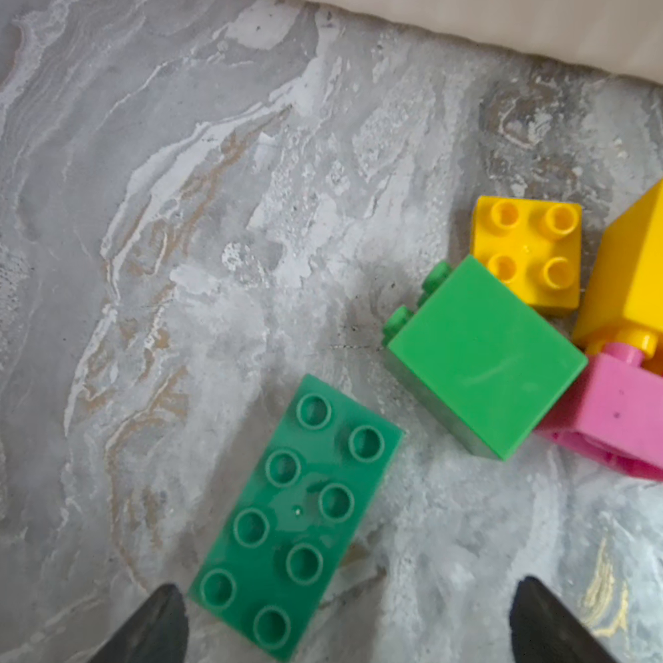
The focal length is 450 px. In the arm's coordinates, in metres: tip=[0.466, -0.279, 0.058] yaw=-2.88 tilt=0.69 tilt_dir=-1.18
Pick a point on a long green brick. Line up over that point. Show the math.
Long green brick: pixel (298, 519)
Spot straight below the gripper: (357, 563)
Error right in the picture ≈ -0.014 m
Error up in the picture ≈ 0.014 m
Picture right, in the arm's axes = (cos(yaw), sin(yaw)) = (cos(-2.88), sin(-2.88)) = (-0.966, -0.259)
Picture up, in the arm's axes = (-sin(yaw), cos(yaw)) = (0.259, -0.966)
Move = error right × picture right + error up × picture up = -0.014 × (-0.966, -0.259) + 0.014 × (0.259, -0.966) = (0.017, -0.010) m
Target = tip + move = (0.466, -0.279) + (0.017, -0.010) = (0.483, -0.289) m
Distance to move = √(0.017² + (-0.010)²) = 0.01972 m
Lined up already (within 0.02 m)? 0.01972 < 0.02, so yes
